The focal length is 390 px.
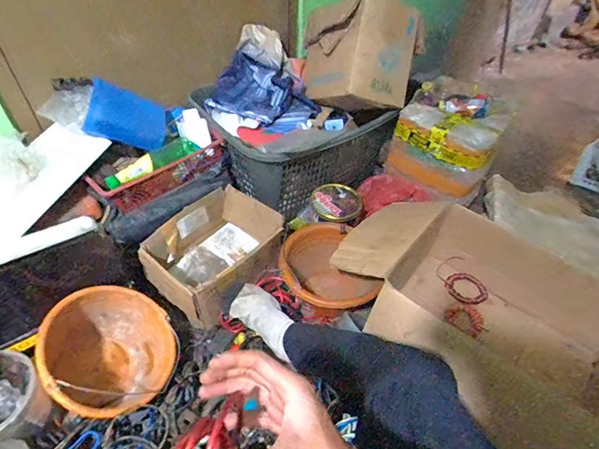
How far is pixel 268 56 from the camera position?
1.157 meters

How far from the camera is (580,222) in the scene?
1195 mm

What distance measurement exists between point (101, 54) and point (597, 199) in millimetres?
1523

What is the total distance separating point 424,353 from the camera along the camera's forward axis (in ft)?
2.471

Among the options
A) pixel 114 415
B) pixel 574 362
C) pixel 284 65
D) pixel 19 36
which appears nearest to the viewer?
pixel 114 415

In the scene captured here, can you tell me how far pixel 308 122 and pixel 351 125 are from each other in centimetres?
14.2

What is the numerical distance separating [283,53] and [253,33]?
0.107 meters

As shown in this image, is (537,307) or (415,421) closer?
(415,421)

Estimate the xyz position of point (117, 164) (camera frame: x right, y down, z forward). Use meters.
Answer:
(-0.448, -0.147, 0.956)

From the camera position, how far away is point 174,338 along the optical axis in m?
0.838

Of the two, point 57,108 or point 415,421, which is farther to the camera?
point 57,108

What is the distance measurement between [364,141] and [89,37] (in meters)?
0.760

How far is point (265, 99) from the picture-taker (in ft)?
3.667

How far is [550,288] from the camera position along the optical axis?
990 millimetres

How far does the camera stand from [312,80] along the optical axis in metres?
1.185

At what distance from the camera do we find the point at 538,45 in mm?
2229

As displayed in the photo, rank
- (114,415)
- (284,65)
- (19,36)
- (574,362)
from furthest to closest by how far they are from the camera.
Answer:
1. (284,65)
2. (574,362)
3. (19,36)
4. (114,415)

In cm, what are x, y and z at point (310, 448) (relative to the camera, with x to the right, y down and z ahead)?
(0.8, 17.5, 30.2)

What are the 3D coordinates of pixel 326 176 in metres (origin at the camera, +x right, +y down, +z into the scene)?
(0.076, -0.137, 1.097)

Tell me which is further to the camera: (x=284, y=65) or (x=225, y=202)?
(x=284, y=65)

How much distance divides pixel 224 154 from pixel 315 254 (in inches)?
14.39

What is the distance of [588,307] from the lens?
3.173 feet

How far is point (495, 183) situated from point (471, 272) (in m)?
0.270
